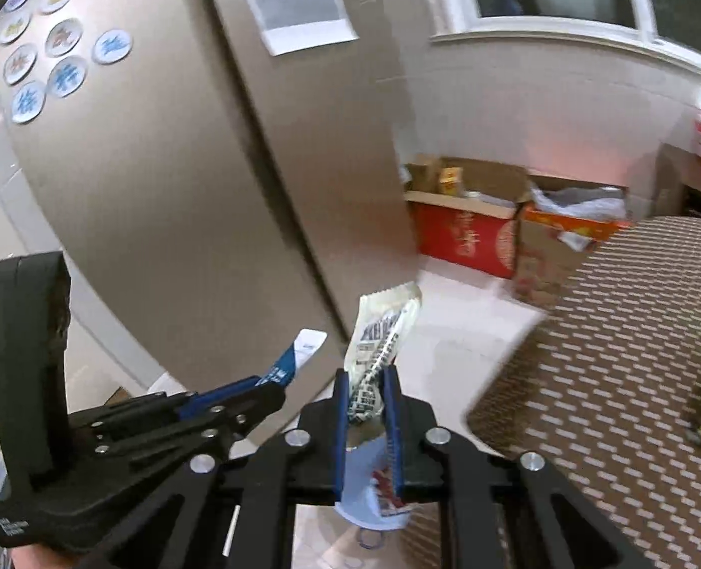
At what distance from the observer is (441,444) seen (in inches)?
2.81

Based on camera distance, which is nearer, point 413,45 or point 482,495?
point 482,495

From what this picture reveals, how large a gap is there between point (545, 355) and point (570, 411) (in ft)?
0.131

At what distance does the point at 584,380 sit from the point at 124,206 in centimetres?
64.1

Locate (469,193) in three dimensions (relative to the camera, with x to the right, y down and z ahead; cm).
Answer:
(50.0, -39.1, 120.3)

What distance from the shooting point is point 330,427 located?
8.5 cm

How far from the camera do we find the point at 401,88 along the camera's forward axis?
44.01 inches

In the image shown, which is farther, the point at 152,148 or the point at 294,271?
the point at 294,271

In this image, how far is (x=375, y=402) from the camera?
12.6cm

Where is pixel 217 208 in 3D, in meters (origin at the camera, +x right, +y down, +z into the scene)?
(-0.269, -0.155, 0.572)

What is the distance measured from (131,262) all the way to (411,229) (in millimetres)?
931

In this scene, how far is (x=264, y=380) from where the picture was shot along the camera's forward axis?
0.607 ft

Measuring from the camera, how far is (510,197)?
108.9cm

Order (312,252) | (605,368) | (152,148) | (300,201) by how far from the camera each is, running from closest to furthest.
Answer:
1. (605,368)
2. (152,148)
3. (300,201)
4. (312,252)

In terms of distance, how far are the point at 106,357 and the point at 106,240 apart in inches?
39.97

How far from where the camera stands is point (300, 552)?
0.598 m

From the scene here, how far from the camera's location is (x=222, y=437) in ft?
0.369

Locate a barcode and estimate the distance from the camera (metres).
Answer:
[379,332], 0.156 metres
